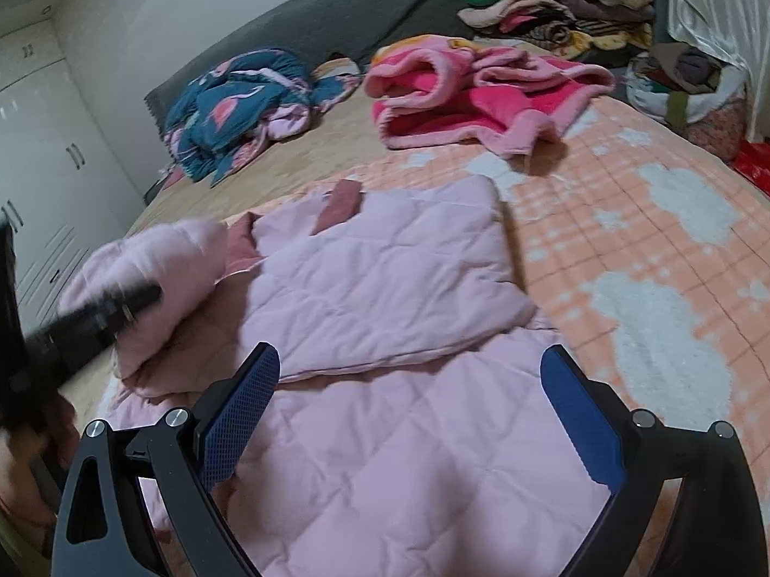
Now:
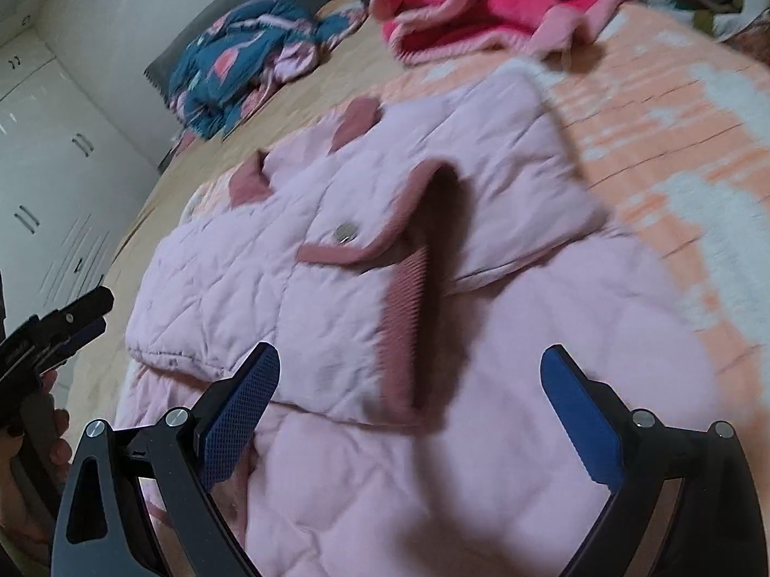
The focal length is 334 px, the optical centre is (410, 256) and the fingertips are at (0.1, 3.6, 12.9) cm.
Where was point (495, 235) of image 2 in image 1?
[439, 326]
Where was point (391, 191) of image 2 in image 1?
[361, 281]
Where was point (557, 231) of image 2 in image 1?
[488, 325]
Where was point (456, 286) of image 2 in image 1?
[402, 359]
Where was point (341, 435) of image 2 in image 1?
[311, 465]
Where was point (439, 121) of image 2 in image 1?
[409, 220]
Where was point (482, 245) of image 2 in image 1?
[427, 332]
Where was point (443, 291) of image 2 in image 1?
[391, 362]
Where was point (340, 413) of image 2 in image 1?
[310, 447]
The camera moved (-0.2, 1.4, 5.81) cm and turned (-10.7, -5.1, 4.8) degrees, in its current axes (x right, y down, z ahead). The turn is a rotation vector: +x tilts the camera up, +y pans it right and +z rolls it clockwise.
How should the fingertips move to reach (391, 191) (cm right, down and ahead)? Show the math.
Match in image 1: (361, 281)
Lens distortion: small
With the camera's turn undone = (361, 281) rotated by (10.7, 5.1, -4.8) degrees = (391, 221)
Disparity in y = 221 - 191 = 30 px
Pixels from centre = 221 - 256 = -35 px
Depth = (focal length × move down - pixels from centre × move ahead) / disparity = (334 × 1.4 - (-35) × 5.81) / 30 = (467.6 - (-203.35)) / 30 = 670.95 / 30 = 22.4 cm
Right of the camera = (x - centre x) × depth / focal length = (391 - 410) × 22.4 / 334 = -1.3 cm
Down from the camera = (y - centre y) × depth / focal length = (191 - 256) × 22.4 / 334 = -4.4 cm
Offset = (right, down, depth) - fingertips = (-1.3, -4.4, 22.4) - (0.1, 3.6, 12.9) = (-1.4, -8.0, 9.5) cm
Is that point where the fingertips would close? no
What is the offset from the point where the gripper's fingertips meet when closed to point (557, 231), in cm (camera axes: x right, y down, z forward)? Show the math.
Match in image 1: (488, 325)
Lens distortion: too large to triangulate
Depth by eye ≈ 16.5 cm
Right of the camera ≈ 7.8 cm
Down from the camera ≈ -1.3 cm
Offset = (right, down, depth) - fingertips = (7.8, -1.3, 16.5) - (0.1, 3.6, 12.9) = (7.7, -4.9, 3.6) cm
Is that point where the fingertips would close? no
